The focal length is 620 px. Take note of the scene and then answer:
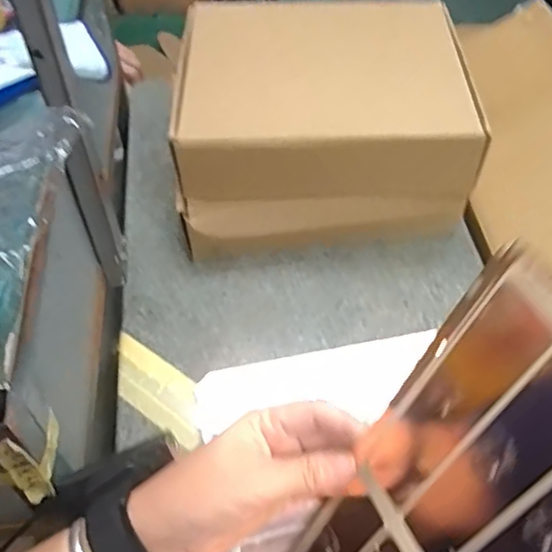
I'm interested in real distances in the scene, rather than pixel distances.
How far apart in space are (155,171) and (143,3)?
1424 millimetres

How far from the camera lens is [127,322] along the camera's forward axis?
666 millimetres

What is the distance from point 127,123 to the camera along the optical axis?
87.3 centimetres

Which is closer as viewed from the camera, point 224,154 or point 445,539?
point 445,539

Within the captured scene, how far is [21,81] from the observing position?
50.8 cm

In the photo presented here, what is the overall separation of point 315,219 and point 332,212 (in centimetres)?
2.1

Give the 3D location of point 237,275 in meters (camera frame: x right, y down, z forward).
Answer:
(-0.044, 0.000, 0.708)

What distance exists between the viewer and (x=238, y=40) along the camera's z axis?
743mm

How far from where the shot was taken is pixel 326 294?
2.270 ft

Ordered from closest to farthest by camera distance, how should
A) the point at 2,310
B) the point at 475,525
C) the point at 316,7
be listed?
the point at 2,310, the point at 475,525, the point at 316,7

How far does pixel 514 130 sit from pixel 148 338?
19.68 inches

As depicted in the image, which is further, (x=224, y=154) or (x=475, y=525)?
(x=224, y=154)

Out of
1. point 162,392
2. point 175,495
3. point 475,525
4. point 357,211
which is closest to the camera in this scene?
point 175,495

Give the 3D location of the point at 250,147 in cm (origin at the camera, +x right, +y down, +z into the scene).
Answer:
(-2.6, -13.0, 62.2)

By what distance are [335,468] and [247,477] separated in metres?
0.047

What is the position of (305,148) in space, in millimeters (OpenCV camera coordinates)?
(31, -129, 627)

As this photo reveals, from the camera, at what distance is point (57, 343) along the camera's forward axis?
0.466 meters

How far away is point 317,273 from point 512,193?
25.5cm

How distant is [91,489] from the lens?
36.1cm

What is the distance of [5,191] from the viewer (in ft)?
1.201

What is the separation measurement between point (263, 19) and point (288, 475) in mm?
603

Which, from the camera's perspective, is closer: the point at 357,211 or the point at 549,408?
the point at 549,408

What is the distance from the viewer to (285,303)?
26.91 inches
